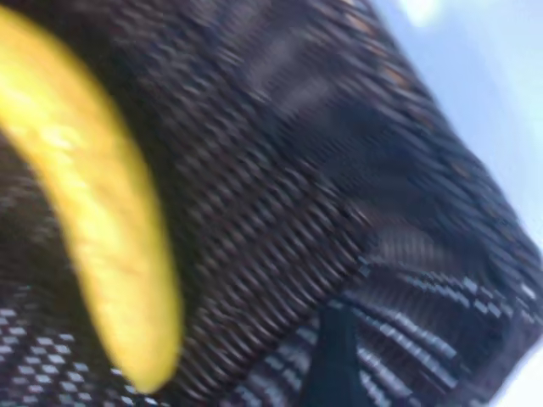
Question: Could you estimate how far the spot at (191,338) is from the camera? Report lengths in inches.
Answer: 8.4 in

